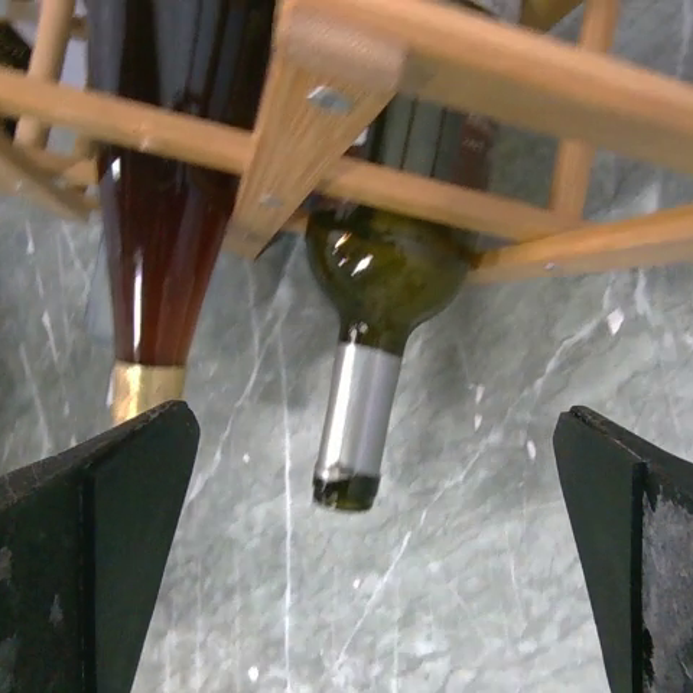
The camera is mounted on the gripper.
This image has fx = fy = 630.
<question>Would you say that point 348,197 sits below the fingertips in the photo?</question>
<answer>no</answer>
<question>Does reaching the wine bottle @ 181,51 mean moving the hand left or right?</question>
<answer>left</answer>
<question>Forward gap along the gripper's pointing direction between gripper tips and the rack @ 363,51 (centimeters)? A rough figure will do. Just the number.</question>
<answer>2</answer>
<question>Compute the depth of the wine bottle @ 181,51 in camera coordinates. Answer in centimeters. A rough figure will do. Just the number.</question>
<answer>23</answer>
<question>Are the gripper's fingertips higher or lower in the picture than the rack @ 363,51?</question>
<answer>lower</answer>
